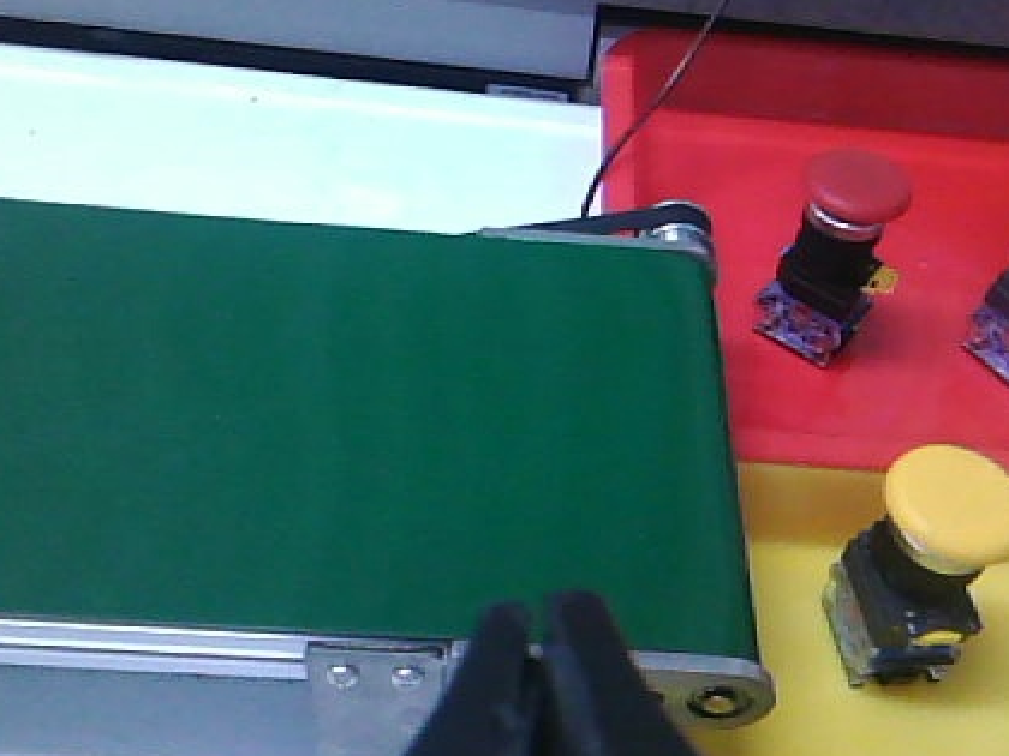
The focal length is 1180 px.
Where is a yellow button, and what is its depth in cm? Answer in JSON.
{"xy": [952, 502], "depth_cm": 31.5}
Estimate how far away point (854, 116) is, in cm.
55.7
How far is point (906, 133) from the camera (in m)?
0.56
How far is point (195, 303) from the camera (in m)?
0.35
